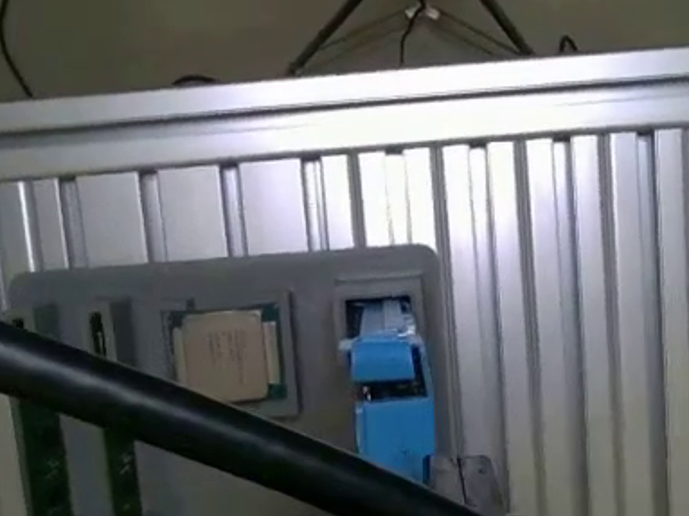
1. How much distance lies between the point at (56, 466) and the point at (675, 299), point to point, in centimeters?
30.9 centimeters.
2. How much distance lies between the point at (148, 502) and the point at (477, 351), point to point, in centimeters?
17.7 centimeters.
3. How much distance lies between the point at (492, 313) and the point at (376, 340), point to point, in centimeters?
16.6 centimeters.
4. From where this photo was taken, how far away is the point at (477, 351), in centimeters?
33.9 centimeters.
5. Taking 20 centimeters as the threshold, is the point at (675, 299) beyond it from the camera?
Yes.
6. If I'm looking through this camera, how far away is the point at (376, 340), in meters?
0.186 meters.
